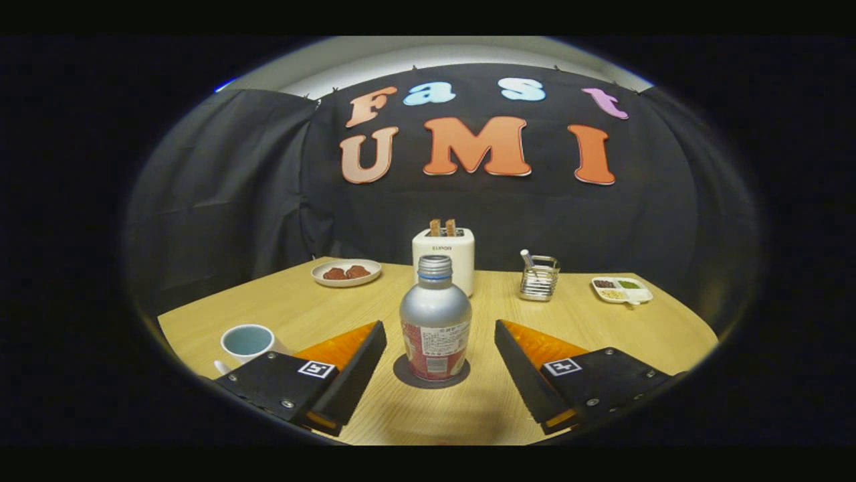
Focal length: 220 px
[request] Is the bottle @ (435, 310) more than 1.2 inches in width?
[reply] yes
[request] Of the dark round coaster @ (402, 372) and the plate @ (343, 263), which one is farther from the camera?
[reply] the plate
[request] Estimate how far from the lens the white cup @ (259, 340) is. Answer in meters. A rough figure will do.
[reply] 0.19 meters
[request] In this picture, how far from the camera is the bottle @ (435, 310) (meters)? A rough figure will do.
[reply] 0.19 meters
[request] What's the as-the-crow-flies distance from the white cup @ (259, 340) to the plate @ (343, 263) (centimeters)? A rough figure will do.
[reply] 50 centimeters
